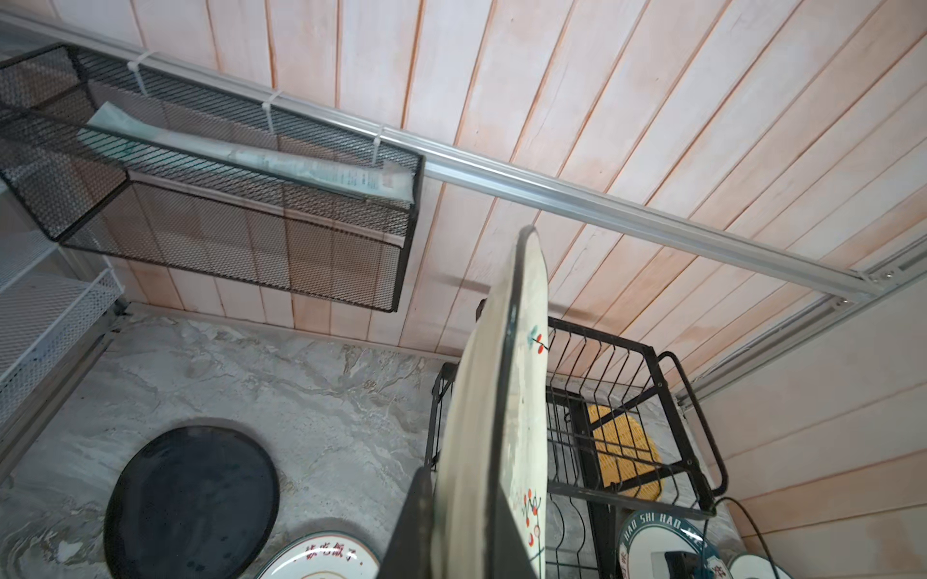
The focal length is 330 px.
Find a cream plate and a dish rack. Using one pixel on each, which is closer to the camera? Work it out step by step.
Cream plate: pixel (326, 556), depth: about 41.4 cm
Dish rack: pixel (613, 389), depth: about 73.6 cm
Depths: 41.4 < 73.6
Answer: cream plate
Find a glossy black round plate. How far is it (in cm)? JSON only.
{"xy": [194, 501], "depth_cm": 40.7}
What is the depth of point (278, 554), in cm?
39.7
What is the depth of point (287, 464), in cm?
47.0
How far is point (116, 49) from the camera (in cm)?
30.4
